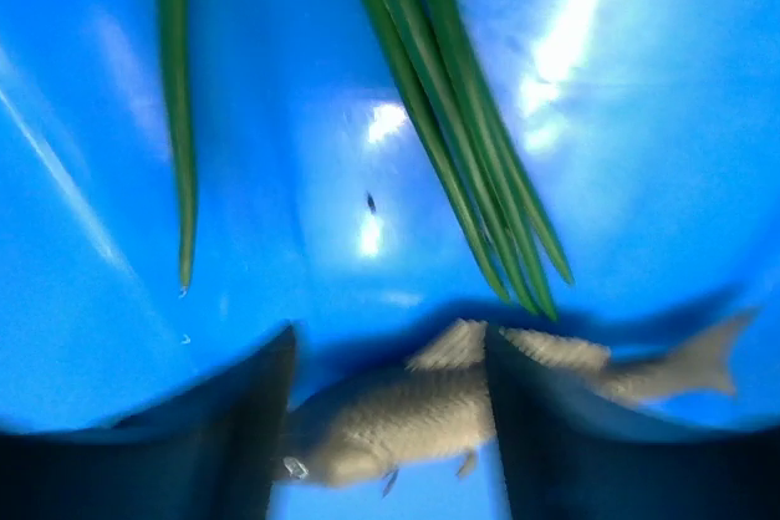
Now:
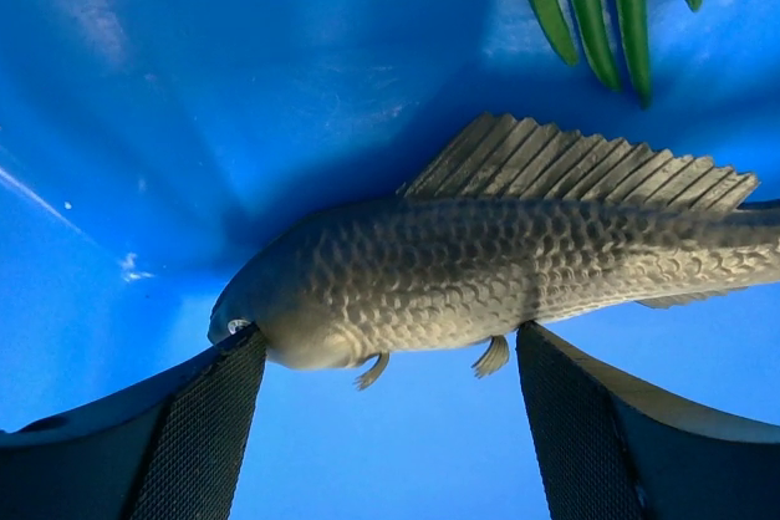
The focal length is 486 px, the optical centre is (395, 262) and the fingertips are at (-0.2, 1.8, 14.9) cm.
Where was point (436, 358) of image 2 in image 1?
[432, 469]
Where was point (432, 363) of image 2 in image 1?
[430, 473]
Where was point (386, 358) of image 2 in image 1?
[397, 473]
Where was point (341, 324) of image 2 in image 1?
[372, 453]
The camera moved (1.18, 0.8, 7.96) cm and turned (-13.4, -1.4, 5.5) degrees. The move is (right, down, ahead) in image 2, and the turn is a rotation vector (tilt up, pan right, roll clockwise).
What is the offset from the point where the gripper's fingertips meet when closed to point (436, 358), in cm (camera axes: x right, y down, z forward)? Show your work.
In image 1: (432, 469)
Lens distortion: small, but the shift is too small to rely on once the turn is undone
Estimated depth ~ 15.1 cm
Right of the camera = (x - centre x) * depth / focal length = (436 - 395) * 15.1 / 486 = 1.3 cm
Down from the camera = (y - centre y) * depth / focal length = (358 - 262) * 15.1 / 486 = 3.0 cm
From the fingertips = (right, down, depth) - fingertips = (1.3, 3.0, 15.1) - (-0.2, 1.8, 14.9) = (1.5, 1.2, 0.2) cm
Between the fingers? yes
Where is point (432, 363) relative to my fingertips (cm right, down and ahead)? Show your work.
In image 1: (430, 473)
Lens distortion: too large to triangulate
Estimated depth ~ 15.0 cm
Right of the camera = (x - centre x) * depth / focal length = (432 - 395) * 15.0 / 486 = 1.1 cm
Down from the camera = (y - centre y) * depth / focal length = (363 - 262) * 15.0 / 486 = 3.1 cm
From the fingertips = (right, down, depth) - fingertips = (1.1, 3.1, 15.0) - (-0.2, 1.8, 14.9) = (1.3, 1.3, 0.1) cm
Between the fingers? yes
